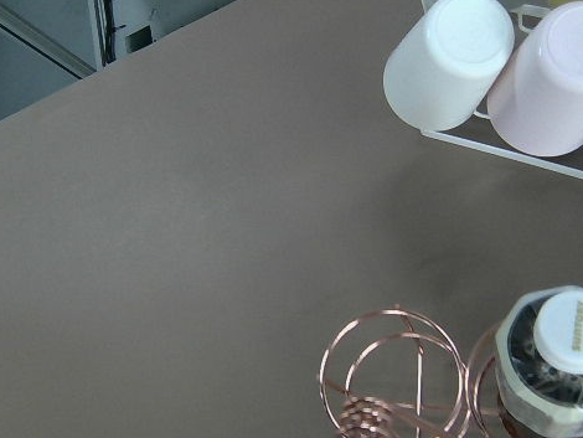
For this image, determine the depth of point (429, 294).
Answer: approx. 478 millimeters
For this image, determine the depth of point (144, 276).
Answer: approx. 594 millimeters
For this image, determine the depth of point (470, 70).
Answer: approx. 358 millimeters
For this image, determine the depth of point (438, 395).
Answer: approx. 453 millimeters
